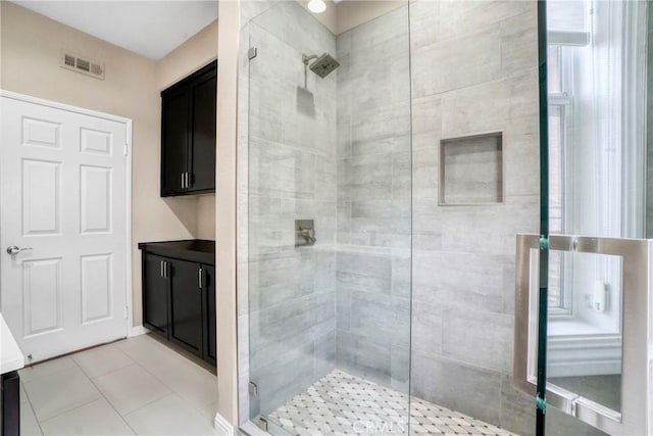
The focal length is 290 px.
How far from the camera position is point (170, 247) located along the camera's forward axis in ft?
8.20

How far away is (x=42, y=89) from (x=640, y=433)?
138 inches

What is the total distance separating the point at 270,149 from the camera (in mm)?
1659

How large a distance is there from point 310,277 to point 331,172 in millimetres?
683

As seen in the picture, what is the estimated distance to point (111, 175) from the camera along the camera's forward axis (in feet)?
8.52

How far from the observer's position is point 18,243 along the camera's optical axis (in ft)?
7.06

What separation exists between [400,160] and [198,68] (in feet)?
6.45

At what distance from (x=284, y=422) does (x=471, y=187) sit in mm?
1661

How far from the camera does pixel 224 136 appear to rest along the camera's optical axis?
1.56 metres

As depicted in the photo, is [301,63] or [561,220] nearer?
[561,220]

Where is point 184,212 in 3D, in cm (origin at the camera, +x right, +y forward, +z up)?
(-151, 309, 5)

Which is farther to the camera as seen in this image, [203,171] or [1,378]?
[203,171]

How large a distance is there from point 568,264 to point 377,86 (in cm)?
147

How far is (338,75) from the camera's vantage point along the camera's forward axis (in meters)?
1.81

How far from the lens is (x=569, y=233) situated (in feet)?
1.96

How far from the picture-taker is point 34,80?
7.25ft

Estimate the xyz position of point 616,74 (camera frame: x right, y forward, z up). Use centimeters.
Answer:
(59, 59, 29)

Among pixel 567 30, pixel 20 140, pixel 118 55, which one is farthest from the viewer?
pixel 118 55

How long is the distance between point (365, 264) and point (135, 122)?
2548 mm

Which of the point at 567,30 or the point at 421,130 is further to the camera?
the point at 421,130

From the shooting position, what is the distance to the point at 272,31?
1.65 meters

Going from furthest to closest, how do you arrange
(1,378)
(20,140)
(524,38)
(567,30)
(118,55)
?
1. (118,55)
2. (20,140)
3. (524,38)
4. (1,378)
5. (567,30)

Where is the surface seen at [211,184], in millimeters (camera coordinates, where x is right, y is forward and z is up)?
(-925, 2340, 271)
